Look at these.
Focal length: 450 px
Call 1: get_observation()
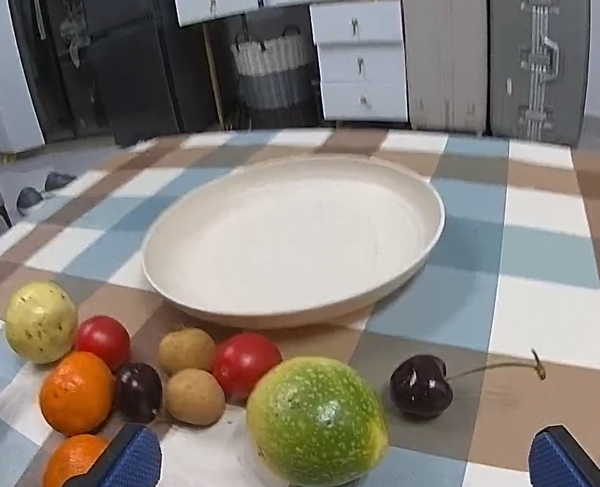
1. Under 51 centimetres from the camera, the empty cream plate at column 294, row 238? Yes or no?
Yes.
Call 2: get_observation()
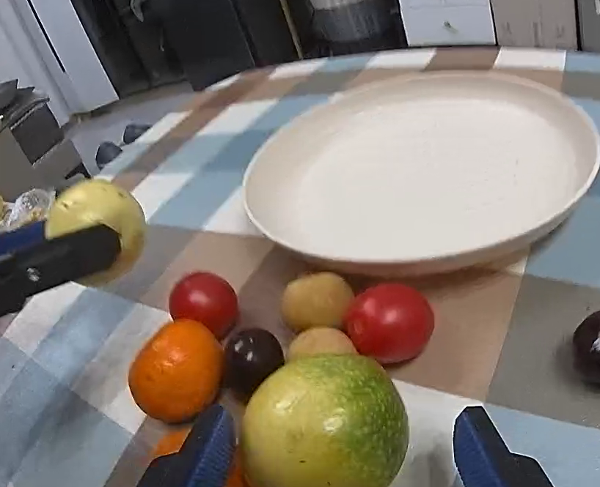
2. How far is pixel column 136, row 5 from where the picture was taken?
304.9 centimetres, roughly.
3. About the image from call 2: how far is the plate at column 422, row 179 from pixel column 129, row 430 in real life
About 23.2 centimetres apart.
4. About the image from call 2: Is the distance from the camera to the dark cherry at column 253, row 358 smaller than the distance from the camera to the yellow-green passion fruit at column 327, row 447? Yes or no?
No.
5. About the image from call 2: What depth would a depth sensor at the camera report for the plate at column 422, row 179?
That's 28.7 centimetres.
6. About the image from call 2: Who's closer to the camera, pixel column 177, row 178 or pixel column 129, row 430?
Pixel column 129, row 430 is closer.
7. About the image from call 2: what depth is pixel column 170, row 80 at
It's about 348.2 centimetres away.
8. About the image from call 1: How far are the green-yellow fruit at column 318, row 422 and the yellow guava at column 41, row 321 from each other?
About 20.0 centimetres apart.
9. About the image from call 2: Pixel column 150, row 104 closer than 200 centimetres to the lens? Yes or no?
No.
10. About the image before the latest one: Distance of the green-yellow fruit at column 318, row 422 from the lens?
Maybe 15.5 centimetres.
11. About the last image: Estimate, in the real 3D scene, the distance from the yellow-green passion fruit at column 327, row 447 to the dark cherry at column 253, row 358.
Looks like 7.6 centimetres.
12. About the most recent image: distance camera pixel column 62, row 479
Approximately 19.6 centimetres.
